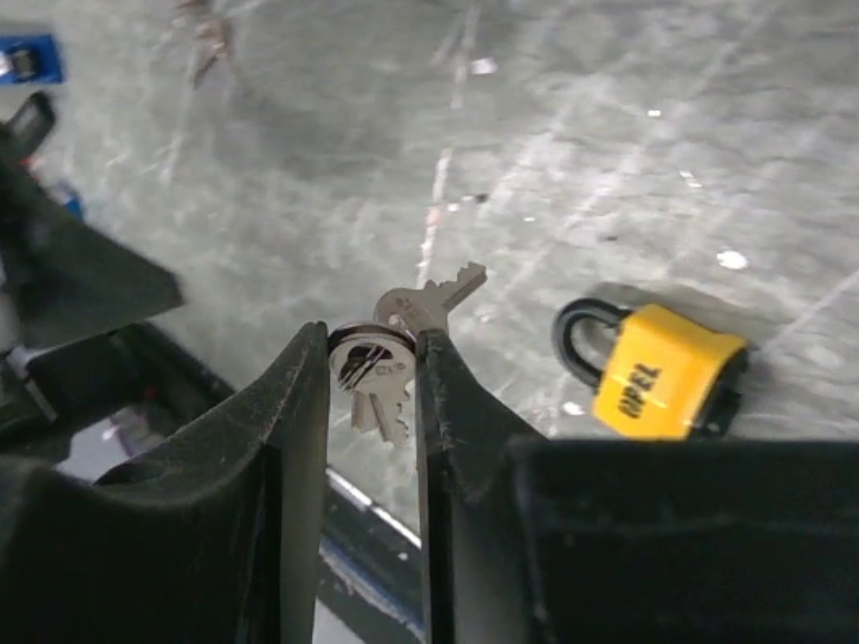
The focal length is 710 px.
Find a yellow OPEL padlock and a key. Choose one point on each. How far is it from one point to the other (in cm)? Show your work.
Yellow OPEL padlock: at (664, 384), depth ≈ 23.0 cm
Key: at (410, 309), depth ≈ 15.6 cm
Difference across the image ≈ 8.9 cm
Depth difference = 23.0 - 15.6 = 7.4 cm
Straight-line distance = √(difference across the image² + depth difference²) = √(8.9² + 7.4²) = 11.6 cm
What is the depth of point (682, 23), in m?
0.218
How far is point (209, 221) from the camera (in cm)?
41.7
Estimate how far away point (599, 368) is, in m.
0.277
